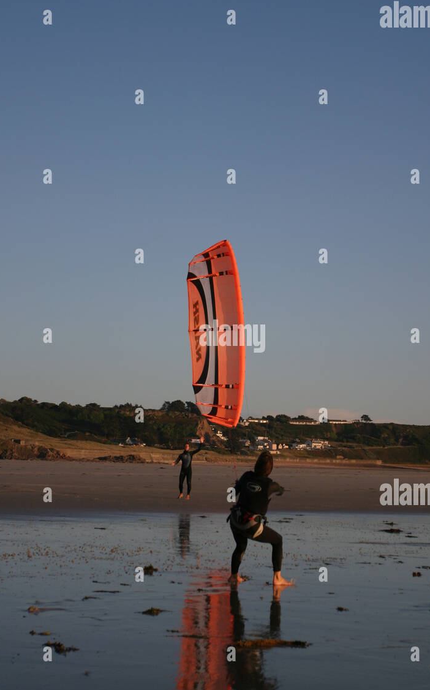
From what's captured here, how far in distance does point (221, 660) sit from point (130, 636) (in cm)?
129

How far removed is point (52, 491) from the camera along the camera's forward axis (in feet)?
102

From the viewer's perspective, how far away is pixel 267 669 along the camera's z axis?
7.43 meters

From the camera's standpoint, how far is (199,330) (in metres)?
14.9

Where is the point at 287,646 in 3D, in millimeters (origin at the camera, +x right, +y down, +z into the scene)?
(745, 3096, 8311)

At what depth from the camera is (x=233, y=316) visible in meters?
13.7

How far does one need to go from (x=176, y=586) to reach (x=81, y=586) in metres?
1.37

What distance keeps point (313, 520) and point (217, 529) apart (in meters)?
4.37

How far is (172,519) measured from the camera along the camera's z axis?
2228cm

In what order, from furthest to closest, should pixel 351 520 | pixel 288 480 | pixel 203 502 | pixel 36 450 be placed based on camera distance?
1. pixel 36 450
2. pixel 288 480
3. pixel 203 502
4. pixel 351 520

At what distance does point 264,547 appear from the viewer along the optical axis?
17784 millimetres

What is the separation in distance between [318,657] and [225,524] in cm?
1378

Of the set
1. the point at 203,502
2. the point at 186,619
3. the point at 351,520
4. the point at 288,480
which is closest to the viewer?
the point at 186,619

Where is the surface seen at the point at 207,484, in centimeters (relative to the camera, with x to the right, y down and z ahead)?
(-38, 694, 4045)

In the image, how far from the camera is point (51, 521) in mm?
20504

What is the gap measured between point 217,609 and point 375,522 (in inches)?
578

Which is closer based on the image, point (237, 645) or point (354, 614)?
point (237, 645)

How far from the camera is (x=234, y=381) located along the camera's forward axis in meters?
13.6

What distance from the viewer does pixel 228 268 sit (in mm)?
13823

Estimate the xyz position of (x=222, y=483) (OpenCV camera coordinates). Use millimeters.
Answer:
(359, 7088, 41497)

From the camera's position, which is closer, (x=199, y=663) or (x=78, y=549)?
(x=199, y=663)

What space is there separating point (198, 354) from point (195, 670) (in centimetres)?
807
